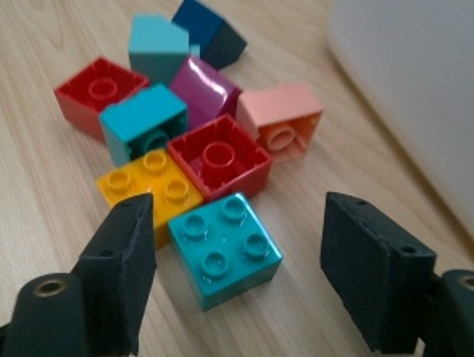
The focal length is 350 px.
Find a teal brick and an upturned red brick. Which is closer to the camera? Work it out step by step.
Teal brick: pixel (223, 246), depth ≈ 12.3 cm
Upturned red brick: pixel (220, 157), depth ≈ 14.8 cm
Comparison: 12.3 < 14.8
Answer: teal brick
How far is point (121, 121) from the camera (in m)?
0.140
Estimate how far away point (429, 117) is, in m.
0.144
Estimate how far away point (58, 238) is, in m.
0.143
